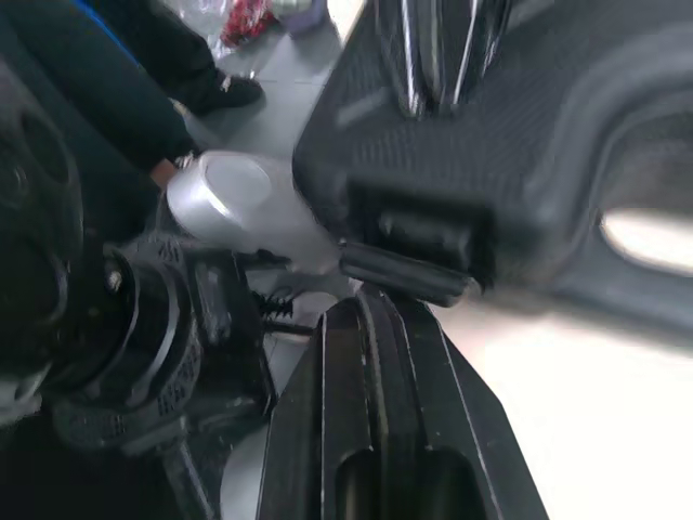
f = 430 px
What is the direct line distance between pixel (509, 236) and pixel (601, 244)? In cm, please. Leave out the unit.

2.4

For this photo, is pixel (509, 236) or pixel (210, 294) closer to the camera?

pixel (509, 236)

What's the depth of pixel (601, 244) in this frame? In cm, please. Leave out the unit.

7.9

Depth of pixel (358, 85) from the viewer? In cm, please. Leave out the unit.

7.7

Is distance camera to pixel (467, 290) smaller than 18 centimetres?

yes

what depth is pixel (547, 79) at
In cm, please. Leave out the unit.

7.1

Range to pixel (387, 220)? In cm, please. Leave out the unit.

7.8

